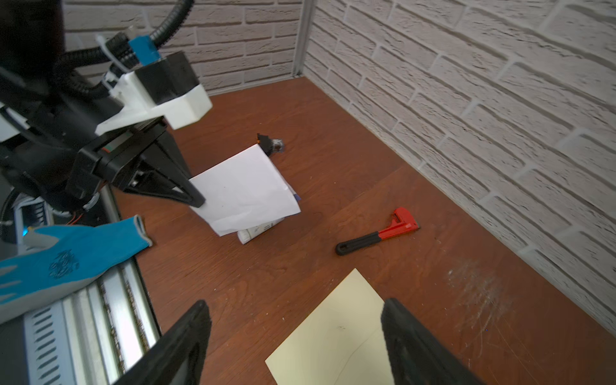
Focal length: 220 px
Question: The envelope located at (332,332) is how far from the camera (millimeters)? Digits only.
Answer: 359

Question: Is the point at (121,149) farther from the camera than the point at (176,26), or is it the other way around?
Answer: point at (121,149)

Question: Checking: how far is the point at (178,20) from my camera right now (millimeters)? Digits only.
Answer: 160

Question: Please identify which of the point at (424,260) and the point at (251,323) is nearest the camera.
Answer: point at (251,323)

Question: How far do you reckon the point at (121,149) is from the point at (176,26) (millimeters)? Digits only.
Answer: 106

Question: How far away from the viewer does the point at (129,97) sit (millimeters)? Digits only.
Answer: 175

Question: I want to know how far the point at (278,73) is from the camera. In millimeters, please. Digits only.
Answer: 894

